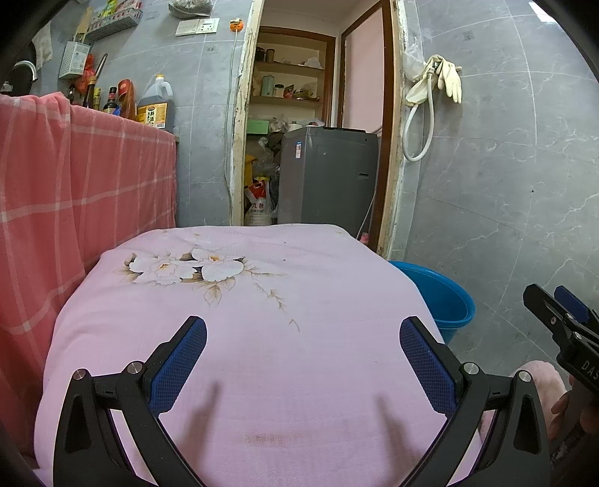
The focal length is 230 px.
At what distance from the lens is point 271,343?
0.549 feet

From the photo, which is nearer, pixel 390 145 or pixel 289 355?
pixel 289 355

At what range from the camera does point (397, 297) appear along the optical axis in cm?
24.1

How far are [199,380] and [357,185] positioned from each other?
1.377 metres

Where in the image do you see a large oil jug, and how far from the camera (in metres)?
(157,103), 0.538 metres

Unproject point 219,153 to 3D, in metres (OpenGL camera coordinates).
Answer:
(-0.298, 0.365, -0.749)

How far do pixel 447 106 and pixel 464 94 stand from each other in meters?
0.119

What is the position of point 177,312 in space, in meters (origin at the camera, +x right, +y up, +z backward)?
(-0.114, -0.055, -0.186)

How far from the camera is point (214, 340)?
0.163 m

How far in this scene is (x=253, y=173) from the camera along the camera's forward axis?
1.772 m

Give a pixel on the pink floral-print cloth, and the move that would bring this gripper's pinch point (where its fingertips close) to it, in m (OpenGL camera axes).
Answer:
[239, 337], offset (-0.049, -0.032, -0.039)

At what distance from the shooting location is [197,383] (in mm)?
124

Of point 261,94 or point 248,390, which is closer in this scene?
point 248,390

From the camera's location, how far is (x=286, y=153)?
1.461m

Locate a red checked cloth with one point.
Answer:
[75,180]

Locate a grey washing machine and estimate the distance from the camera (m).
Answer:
[325, 176], 1.261 m

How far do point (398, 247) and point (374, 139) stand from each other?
27.70 inches

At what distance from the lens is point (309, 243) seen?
0.371 m

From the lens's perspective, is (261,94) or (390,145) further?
(261,94)

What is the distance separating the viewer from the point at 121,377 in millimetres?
54

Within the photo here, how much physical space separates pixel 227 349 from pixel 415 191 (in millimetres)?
1115
